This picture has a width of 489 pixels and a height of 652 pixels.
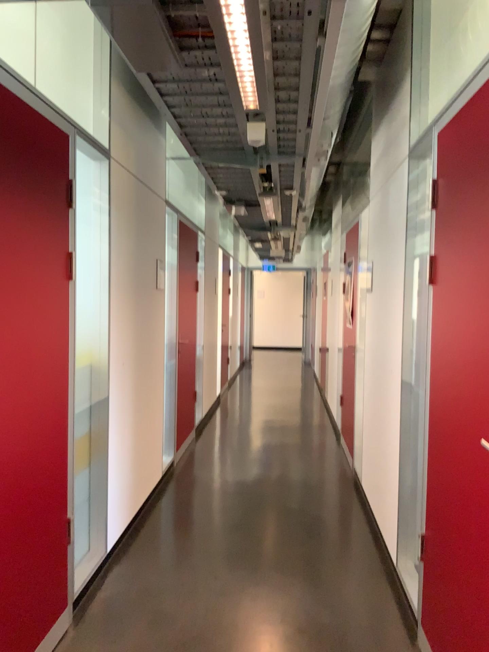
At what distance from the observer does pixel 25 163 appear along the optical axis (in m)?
2.01

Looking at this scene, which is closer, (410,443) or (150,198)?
(410,443)

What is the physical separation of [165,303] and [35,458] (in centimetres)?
231

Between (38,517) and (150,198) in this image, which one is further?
(150,198)

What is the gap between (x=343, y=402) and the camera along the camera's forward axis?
4770 millimetres

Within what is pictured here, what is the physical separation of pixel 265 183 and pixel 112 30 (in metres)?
2.70

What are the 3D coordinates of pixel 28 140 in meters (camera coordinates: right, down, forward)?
(-0.79, -0.67, 1.99)

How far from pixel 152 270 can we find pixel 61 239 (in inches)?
64.0

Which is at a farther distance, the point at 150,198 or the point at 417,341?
the point at 150,198

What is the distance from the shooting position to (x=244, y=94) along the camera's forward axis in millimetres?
2186

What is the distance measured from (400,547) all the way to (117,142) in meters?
2.33

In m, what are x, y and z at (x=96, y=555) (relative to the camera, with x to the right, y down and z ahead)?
(-0.73, 1.14, 2.69)

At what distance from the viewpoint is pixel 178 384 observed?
468 cm

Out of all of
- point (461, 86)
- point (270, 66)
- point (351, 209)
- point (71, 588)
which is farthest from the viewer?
point (351, 209)

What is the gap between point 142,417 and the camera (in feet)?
12.1

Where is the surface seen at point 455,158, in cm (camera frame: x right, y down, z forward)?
(73, -58, 190)

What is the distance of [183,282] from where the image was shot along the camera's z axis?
4750 millimetres

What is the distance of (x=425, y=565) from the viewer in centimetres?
214

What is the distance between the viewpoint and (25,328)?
2070 mm

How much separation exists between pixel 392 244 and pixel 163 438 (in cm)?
233

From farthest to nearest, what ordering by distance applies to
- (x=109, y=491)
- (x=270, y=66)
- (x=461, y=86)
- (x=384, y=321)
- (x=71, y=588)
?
(x=384, y=321) > (x=109, y=491) > (x=71, y=588) > (x=270, y=66) > (x=461, y=86)

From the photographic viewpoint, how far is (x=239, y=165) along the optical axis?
402 cm

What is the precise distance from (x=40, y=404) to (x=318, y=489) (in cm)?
277
